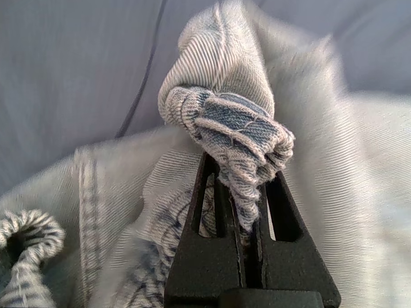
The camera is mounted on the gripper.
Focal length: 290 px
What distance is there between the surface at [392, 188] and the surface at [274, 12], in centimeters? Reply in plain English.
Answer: Between the surface at [392, 188] and the surface at [274, 12], the distance is 13.8 centimeters.
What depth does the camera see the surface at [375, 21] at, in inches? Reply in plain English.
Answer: From the lens, the surface at [375, 21] is about 8.6 inches away.
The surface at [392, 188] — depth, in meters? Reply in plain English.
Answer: Measured from the camera, the surface at [392, 188] is 0.183 meters away.
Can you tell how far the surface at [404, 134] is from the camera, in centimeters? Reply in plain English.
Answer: From the viewpoint of this photo, the surface at [404, 134] is 19.8 centimeters away.
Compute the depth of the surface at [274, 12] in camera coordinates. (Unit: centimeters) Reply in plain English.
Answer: The camera is separated from the surface at [274, 12] by 19.4 centimeters.
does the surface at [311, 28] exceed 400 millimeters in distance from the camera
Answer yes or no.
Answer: no
